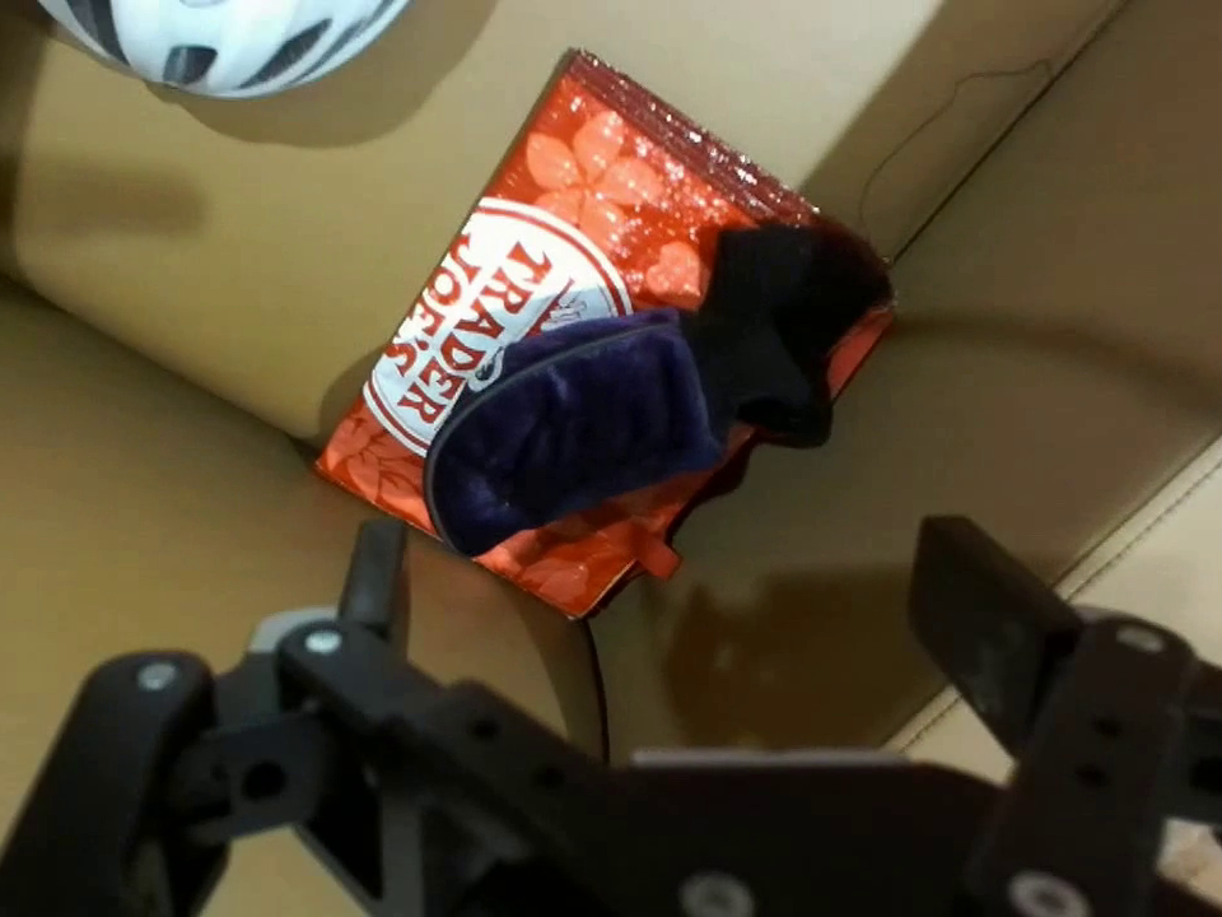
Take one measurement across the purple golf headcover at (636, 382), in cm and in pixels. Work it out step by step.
Real size ≈ 23.8 cm
Edge pixels: (429, 450), (874, 305)
Apparent size = sqrt((874 - 429)^2 + (450 - 305)^2) = 468 px
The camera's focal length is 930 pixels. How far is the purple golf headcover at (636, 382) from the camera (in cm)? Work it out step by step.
Distance from the camera = focal length * real size / apparent size = 930 * 23.8 / 468 = 47.3 cm
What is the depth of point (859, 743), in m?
0.385
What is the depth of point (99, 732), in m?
0.099
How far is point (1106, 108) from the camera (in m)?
0.418
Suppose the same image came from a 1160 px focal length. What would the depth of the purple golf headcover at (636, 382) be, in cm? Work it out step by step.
Distance from the camera = focal length * real size / apparent size = 1160 * 23.8 / 468 = 59.0 cm
